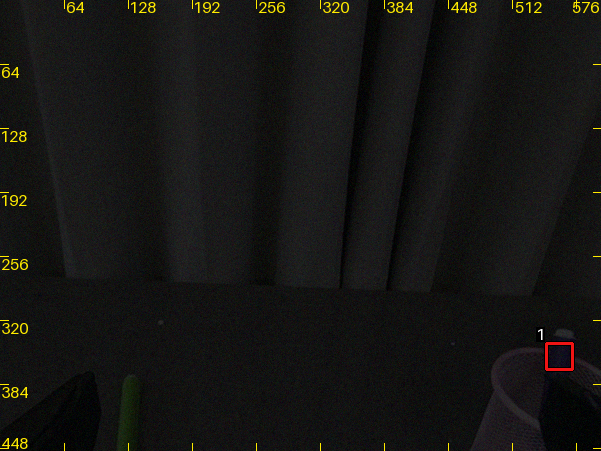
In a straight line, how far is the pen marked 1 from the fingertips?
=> About 35.8 centimeters from the pen marked 1.
